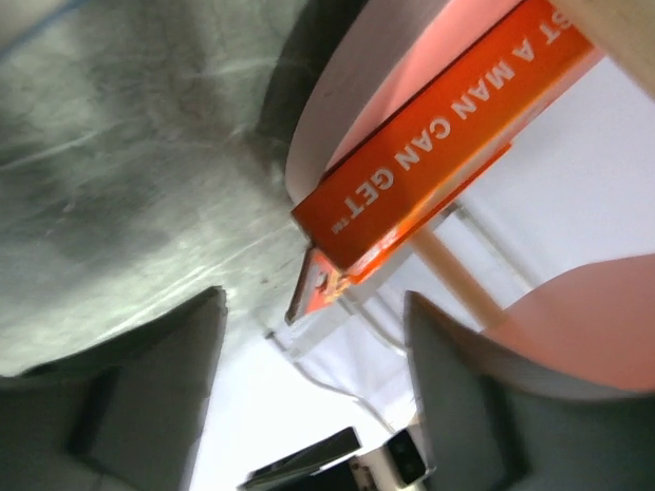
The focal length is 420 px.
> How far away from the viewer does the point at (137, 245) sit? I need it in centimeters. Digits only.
14.5
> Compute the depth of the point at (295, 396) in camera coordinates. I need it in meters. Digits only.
0.946
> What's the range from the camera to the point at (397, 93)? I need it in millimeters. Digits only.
112
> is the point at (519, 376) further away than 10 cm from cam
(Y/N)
N
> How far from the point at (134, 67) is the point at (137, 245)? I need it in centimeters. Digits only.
7.7
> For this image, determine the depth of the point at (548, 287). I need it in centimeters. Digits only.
39.7
